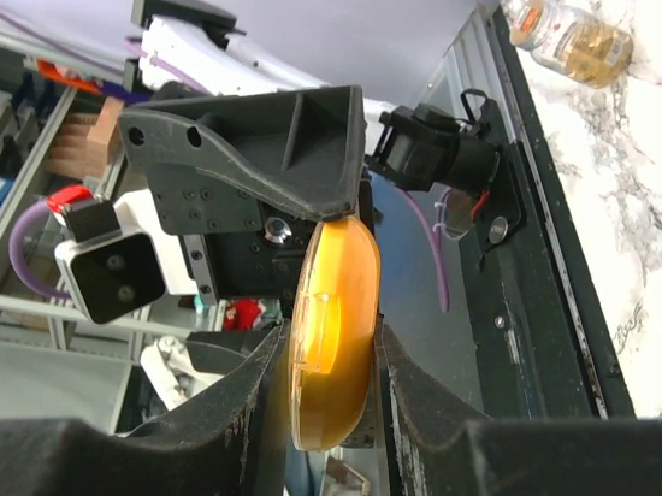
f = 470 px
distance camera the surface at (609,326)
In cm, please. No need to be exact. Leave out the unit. 35
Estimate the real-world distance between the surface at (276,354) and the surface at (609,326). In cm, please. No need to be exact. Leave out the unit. 34
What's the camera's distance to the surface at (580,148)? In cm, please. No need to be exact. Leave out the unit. 43
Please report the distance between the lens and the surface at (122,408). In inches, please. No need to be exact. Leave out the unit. 93
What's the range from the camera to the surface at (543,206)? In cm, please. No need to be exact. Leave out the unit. 47
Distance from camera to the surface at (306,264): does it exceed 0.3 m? no
